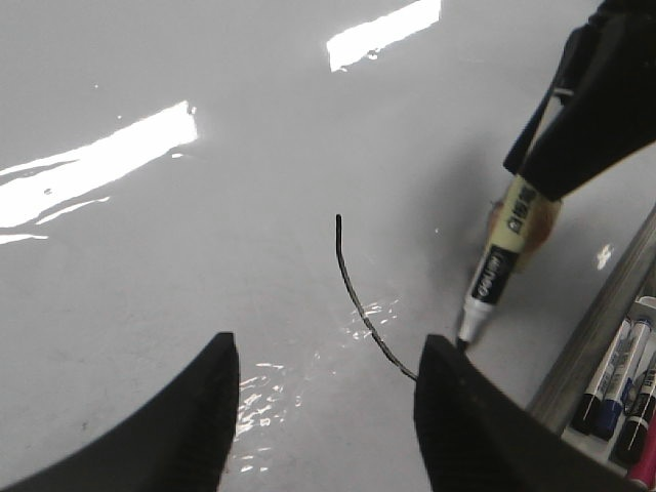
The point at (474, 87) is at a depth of 33.5 centimeters.
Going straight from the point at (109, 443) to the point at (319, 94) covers 22.3 centimeters.
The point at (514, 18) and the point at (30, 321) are 38.8 centimeters apart.
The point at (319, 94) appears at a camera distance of 26.9 centimeters.
